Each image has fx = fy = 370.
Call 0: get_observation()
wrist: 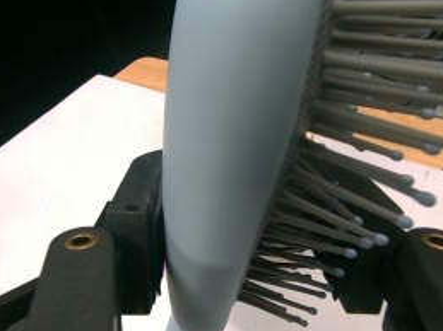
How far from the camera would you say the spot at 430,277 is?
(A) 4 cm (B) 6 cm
(B) 6 cm
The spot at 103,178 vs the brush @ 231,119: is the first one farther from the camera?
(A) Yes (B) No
(A) Yes
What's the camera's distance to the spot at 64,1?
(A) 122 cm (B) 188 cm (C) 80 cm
(A) 122 cm
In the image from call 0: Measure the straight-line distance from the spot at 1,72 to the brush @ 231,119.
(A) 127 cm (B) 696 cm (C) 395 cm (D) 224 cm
(A) 127 cm
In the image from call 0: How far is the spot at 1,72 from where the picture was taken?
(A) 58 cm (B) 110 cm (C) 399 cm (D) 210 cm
(B) 110 cm
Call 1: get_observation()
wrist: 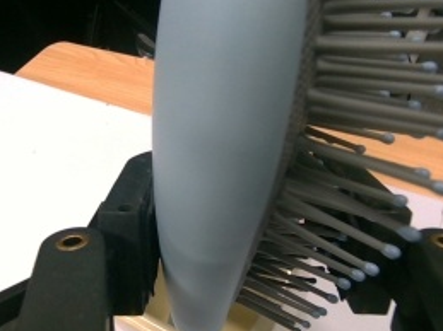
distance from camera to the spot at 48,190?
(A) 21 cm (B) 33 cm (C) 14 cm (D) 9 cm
(B) 33 cm
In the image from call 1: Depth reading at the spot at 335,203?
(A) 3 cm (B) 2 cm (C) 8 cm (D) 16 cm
(C) 8 cm
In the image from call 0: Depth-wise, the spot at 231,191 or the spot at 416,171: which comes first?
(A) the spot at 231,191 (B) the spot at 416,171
(A) the spot at 231,191
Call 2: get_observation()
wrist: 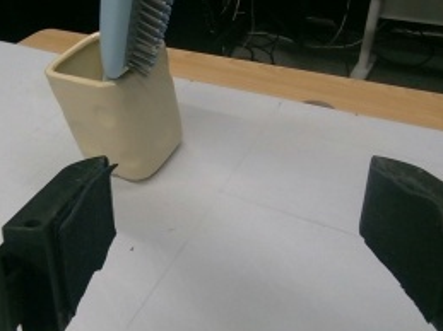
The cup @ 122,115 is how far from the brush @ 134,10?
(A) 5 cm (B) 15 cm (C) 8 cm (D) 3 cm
(C) 8 cm
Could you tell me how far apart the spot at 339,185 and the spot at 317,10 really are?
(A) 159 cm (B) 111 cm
(A) 159 cm
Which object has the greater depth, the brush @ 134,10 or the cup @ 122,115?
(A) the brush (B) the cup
(B) the cup
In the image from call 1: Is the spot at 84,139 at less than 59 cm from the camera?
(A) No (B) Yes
(B) Yes
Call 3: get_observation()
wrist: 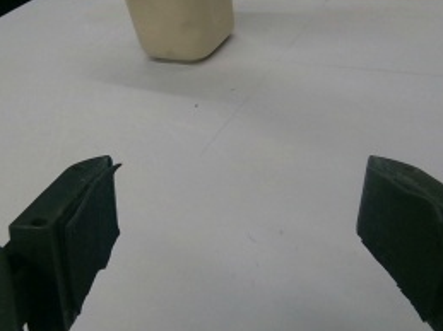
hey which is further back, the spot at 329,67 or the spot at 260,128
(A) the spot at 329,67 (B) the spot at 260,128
(A) the spot at 329,67
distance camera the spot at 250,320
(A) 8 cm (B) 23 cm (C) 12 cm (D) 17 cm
(D) 17 cm
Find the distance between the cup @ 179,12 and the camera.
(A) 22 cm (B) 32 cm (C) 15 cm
(B) 32 cm
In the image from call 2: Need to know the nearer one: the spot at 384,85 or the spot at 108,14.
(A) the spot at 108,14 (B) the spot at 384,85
(A) the spot at 108,14
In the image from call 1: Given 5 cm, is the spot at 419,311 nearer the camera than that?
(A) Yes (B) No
(B) No
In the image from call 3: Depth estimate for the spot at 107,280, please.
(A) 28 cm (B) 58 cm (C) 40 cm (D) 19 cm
(D) 19 cm
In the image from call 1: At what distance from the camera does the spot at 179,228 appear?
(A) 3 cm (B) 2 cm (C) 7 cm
(C) 7 cm
